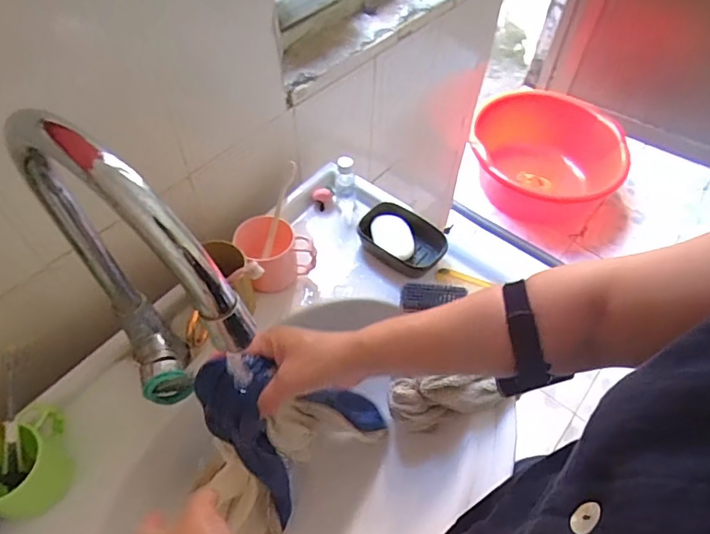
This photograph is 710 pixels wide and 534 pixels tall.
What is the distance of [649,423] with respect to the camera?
198mm

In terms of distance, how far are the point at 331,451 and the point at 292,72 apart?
56.9 cm

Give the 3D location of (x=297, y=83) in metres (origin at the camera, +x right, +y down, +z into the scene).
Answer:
(-0.085, -0.279, 0.788)

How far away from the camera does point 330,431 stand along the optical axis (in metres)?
0.700

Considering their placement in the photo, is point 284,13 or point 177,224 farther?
point 284,13

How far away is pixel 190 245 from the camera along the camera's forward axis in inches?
12.06

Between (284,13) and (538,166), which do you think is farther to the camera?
(538,166)

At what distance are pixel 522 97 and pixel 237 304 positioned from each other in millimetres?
1864

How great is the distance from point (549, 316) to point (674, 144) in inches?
83.20

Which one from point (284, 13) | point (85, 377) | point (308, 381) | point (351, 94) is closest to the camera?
point (308, 381)

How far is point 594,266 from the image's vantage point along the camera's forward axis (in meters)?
0.397

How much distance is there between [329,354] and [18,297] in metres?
0.386

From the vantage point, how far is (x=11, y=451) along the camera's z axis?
51.8 centimetres

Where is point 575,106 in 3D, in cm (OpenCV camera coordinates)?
(85.3, -61.8, 190.2)

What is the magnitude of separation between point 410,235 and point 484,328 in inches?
14.30

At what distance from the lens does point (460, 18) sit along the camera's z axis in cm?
109.1

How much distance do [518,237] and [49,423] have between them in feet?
5.241

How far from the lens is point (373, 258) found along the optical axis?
0.757m

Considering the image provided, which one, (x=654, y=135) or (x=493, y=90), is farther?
(x=493, y=90)

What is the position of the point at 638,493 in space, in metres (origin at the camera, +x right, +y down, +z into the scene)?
(0.112, 0.089, 0.184)

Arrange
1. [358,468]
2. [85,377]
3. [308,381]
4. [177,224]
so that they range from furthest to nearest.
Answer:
1. [358,468]
2. [85,377]
3. [308,381]
4. [177,224]

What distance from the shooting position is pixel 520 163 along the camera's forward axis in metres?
1.988

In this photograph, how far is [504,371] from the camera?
42.3 centimetres
